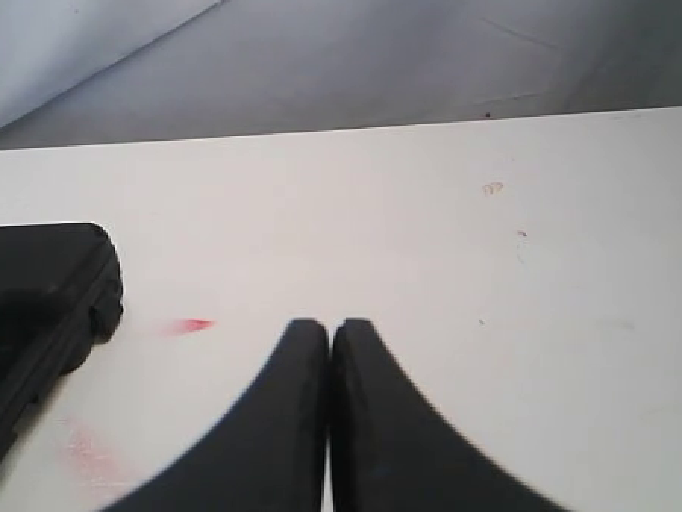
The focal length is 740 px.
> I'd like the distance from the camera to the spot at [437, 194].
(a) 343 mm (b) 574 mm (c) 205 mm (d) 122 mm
(b) 574 mm
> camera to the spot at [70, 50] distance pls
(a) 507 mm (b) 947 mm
(b) 947 mm
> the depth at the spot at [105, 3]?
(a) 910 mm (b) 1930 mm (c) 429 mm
(a) 910 mm
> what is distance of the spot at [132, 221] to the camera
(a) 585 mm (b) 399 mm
(a) 585 mm
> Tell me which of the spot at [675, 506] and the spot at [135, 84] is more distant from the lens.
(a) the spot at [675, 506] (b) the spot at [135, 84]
(b) the spot at [135, 84]
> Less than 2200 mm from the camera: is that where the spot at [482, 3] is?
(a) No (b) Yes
(b) Yes
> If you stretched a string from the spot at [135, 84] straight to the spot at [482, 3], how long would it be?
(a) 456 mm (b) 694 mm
(a) 456 mm
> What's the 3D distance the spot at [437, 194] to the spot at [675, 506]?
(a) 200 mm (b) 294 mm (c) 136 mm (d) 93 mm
(b) 294 mm
